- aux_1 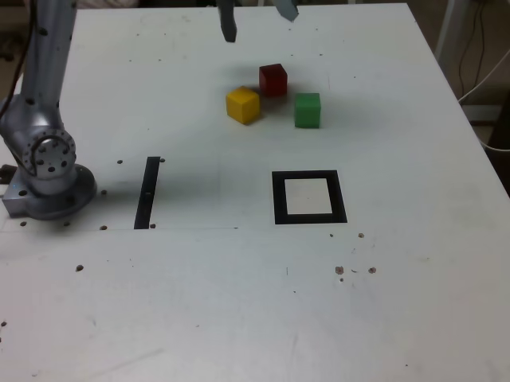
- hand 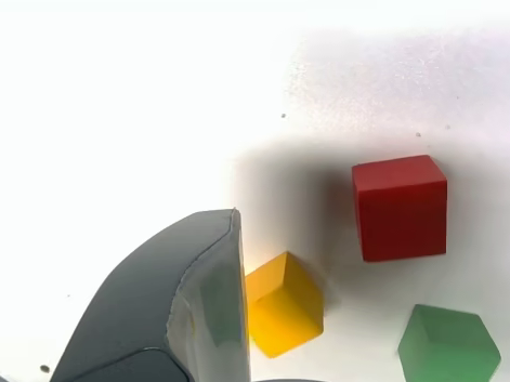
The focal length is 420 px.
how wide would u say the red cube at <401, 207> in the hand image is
1.6 inches
